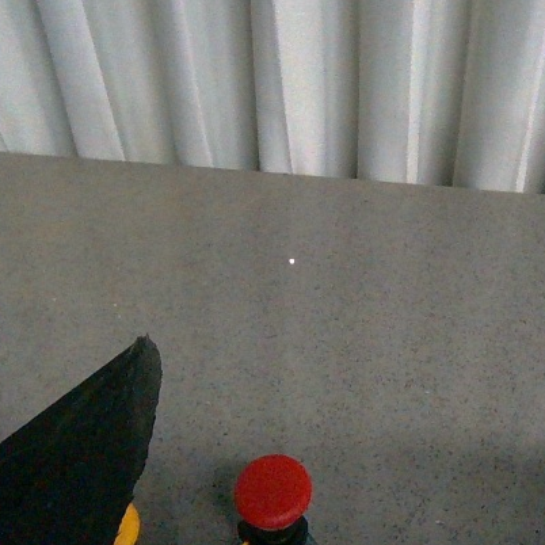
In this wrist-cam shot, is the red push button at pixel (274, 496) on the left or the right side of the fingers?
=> left
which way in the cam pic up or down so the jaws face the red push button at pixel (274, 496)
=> down
